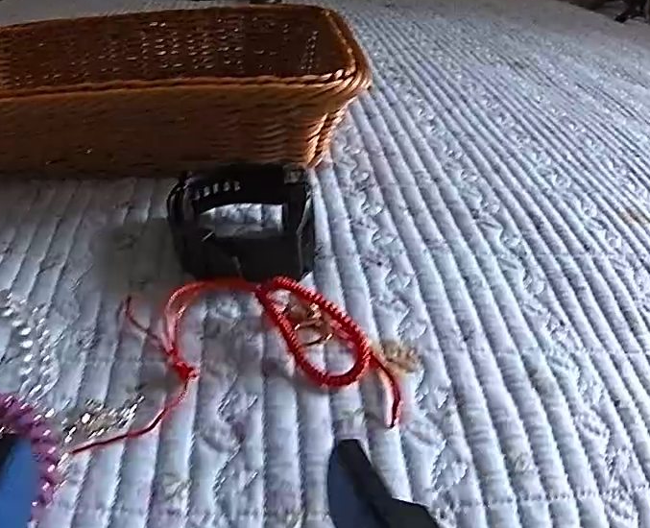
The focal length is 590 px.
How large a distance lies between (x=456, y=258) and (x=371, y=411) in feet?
0.338

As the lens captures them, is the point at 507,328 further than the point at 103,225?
No

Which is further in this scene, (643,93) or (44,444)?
(643,93)

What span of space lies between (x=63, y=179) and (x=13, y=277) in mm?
92

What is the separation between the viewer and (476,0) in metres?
0.947

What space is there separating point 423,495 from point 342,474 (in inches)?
2.77

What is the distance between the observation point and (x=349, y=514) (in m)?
0.101

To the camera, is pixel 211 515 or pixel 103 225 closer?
pixel 211 515

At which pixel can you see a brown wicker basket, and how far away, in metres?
[128, 93], 0.250 metres

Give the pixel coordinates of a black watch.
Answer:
(248, 223)

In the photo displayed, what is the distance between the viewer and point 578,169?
366 millimetres

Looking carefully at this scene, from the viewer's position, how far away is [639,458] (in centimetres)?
17.9

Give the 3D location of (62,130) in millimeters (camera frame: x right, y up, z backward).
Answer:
(-128, 69, -270)

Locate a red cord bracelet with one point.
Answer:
(300, 328)

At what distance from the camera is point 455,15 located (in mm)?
784

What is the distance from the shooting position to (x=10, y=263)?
9.49 inches

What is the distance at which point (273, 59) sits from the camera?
41.3 centimetres

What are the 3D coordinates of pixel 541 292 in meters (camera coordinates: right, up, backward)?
(0.098, -0.011, -0.254)

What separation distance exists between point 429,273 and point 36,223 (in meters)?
0.191

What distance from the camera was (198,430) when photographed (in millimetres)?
179
